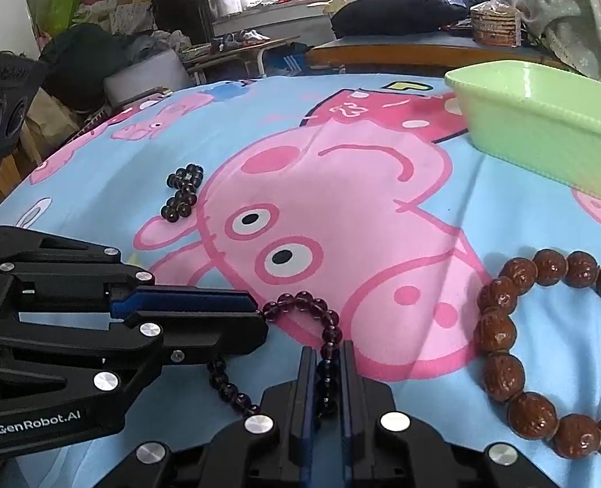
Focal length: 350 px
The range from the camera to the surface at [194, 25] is 189.1 cm.
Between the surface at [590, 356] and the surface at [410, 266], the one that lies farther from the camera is the surface at [410, 266].
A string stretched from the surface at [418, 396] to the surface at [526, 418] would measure 3.8 cm.
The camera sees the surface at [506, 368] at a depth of 9.2 cm.
